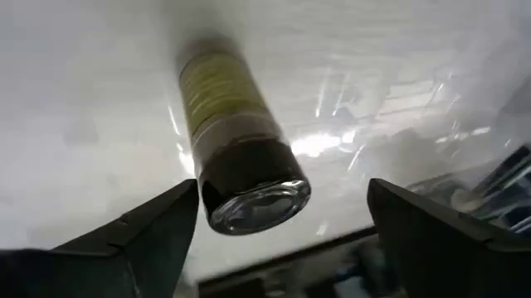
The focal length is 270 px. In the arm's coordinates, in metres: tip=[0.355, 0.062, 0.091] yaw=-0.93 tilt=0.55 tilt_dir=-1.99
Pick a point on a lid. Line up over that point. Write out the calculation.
Lid: pixel (252, 194)
Where the gripper would land: (288, 195)
Error right in the picture ≈ -0.015 m
Error up in the picture ≈ 0.013 m
Picture right, in the arm's axes = (cos(yaw), sin(yaw)) = (cos(-0.93), sin(-0.93)) = (0.598, -0.802)
Picture up, in the arm's axes = (-sin(yaw), cos(yaw)) = (0.802, 0.598)
Move = error right · picture right + error up · picture up = -0.015 · (0.598, -0.802) + 0.013 · (0.802, 0.598) = (0.001, 0.020) m
New position = tip + move = (0.355, 0.062) + (0.001, 0.020) = (0.356, 0.082) m
Distance to move = √(0.001² + 0.020²) = 0.02002 m
Lined up already (within 0.02 m)? 0.02002 ≥ 0.02, so no
